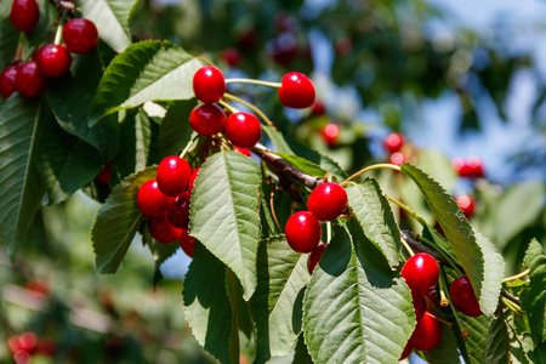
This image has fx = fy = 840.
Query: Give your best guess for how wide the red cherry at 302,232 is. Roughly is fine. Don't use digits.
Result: Two centimetres
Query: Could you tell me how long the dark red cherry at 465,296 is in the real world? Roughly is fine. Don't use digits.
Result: Two centimetres
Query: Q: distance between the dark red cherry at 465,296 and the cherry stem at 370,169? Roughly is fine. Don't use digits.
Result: Eight centimetres
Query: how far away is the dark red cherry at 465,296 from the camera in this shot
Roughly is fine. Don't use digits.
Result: Forty centimetres
